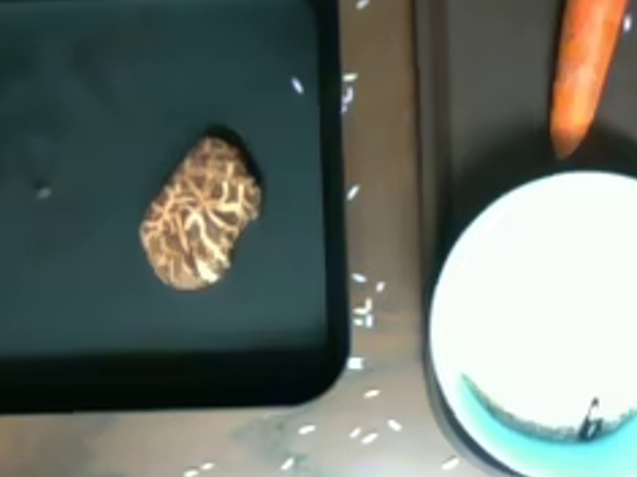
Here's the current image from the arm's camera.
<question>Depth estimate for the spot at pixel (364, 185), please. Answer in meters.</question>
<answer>0.385 m</answer>
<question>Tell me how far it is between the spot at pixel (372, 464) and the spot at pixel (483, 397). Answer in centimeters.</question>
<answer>5.8 cm</answer>
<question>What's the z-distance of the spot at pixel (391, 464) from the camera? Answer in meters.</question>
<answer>0.384 m</answer>
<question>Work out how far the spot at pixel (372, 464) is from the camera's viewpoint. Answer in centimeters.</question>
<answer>38.5 cm</answer>
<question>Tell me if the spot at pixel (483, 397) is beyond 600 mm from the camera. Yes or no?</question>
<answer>No</answer>
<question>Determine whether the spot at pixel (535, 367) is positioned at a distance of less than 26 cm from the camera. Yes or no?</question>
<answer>No</answer>
